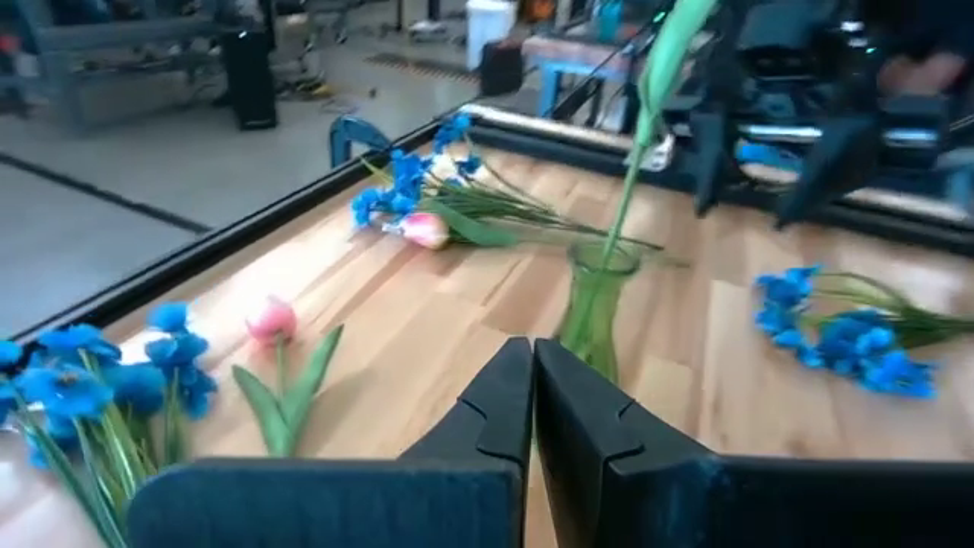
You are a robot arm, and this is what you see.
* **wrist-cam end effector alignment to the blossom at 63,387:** 24 cm left, 9 cm down
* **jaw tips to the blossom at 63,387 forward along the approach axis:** 13 cm
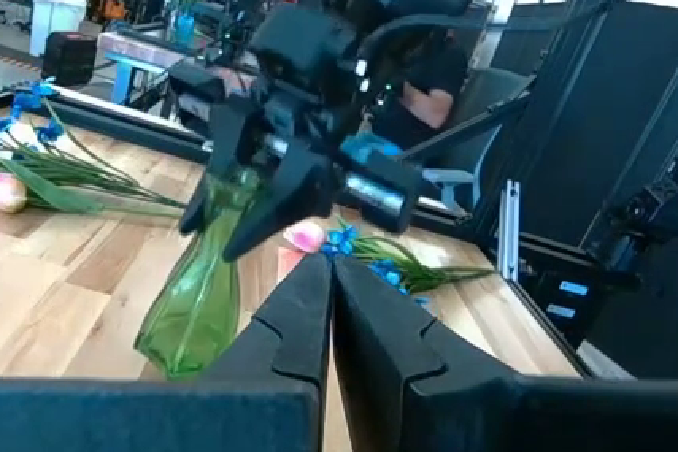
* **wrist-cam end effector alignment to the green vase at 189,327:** 6 cm left, 11 cm down
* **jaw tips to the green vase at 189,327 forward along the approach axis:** 14 cm
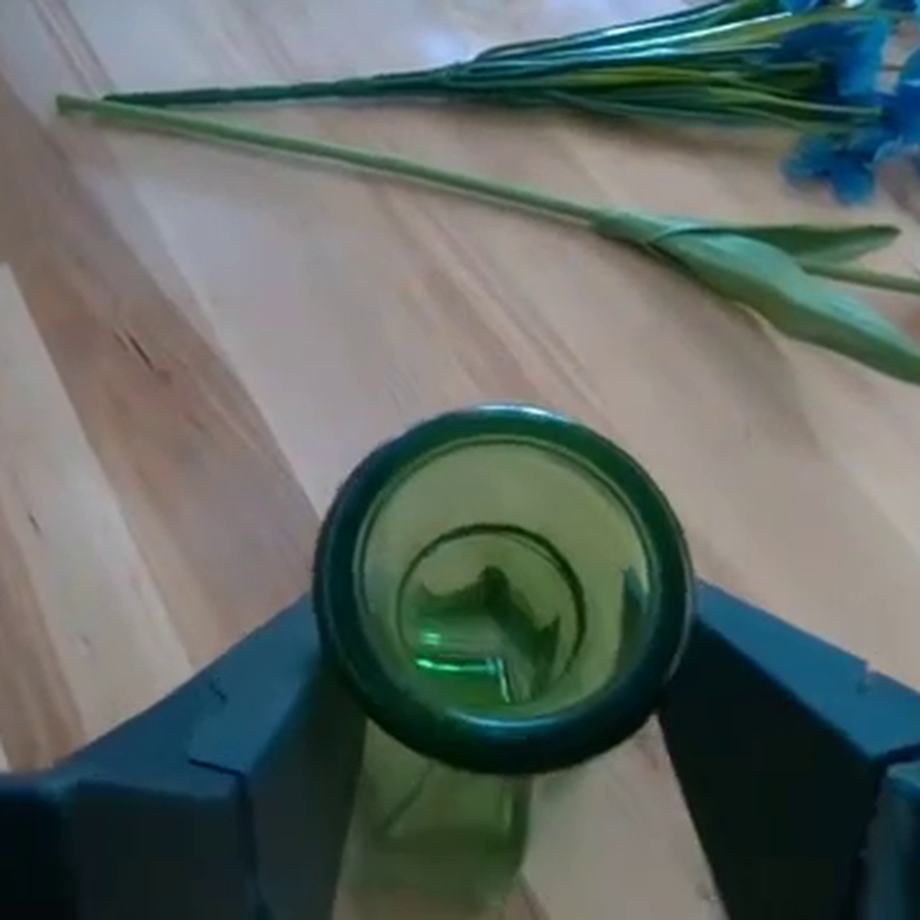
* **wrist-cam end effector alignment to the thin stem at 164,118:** 10 cm left, 7 cm up
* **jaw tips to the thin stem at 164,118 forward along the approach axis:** 20 cm
